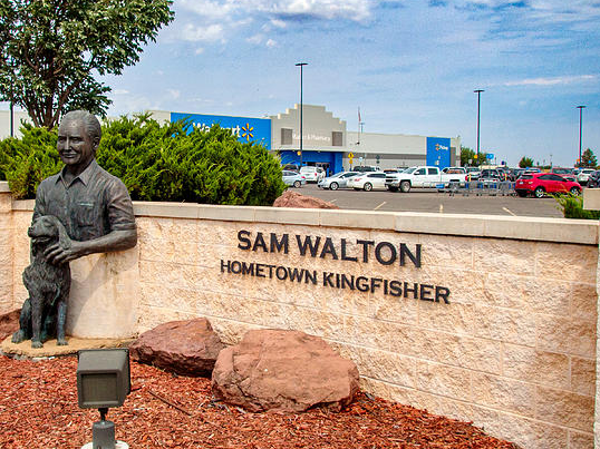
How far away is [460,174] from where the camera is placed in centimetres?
5002

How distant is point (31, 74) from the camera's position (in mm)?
18669

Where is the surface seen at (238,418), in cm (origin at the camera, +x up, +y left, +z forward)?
(-143, 46, 473)

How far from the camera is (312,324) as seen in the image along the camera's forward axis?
5706 millimetres

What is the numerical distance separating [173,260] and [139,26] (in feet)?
43.6

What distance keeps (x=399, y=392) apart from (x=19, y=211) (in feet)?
17.1

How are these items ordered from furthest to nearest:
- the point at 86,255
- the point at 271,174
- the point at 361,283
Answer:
the point at 271,174 > the point at 86,255 > the point at 361,283

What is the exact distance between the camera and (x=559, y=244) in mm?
4414

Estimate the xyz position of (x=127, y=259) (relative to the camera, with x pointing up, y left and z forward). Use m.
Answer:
(-0.37, 1.84, 6.78)

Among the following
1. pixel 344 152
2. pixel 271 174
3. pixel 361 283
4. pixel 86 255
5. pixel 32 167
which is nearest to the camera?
pixel 361 283

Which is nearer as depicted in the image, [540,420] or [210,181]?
[540,420]

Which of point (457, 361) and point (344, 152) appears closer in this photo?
point (457, 361)

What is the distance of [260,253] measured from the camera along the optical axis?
602 cm

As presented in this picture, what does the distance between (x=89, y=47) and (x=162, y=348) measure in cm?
1454

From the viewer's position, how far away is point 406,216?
16.9ft

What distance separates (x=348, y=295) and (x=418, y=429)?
122 cm

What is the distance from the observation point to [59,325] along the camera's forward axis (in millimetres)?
6352

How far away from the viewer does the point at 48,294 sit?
6.25 meters

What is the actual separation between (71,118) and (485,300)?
13.7 ft

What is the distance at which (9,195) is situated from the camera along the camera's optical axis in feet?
25.7

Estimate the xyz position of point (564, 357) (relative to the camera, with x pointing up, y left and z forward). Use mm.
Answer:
(-859, -1693, 4405)

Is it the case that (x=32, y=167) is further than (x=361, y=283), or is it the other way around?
(x=32, y=167)

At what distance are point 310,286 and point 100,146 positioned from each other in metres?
3.60
